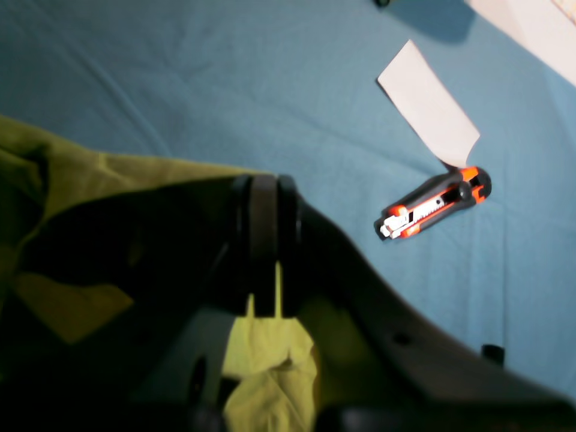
Input: Tell me if pixel 155,84 is farther away than the white card at 428,109. Yes or no?
Output: No.
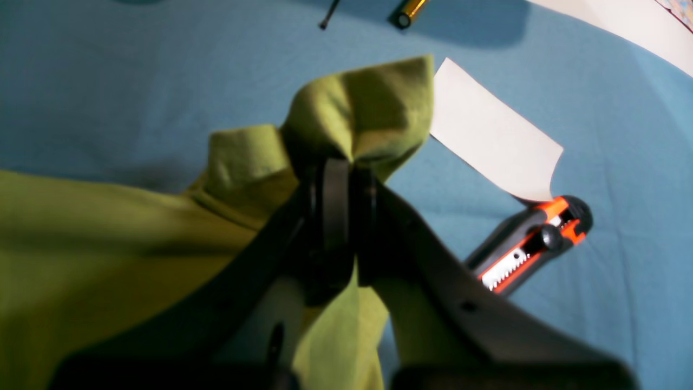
Input: Tell me if the white paper slip at 487,136 is farther away than pixel 31,296. Yes or no?
Output: Yes.
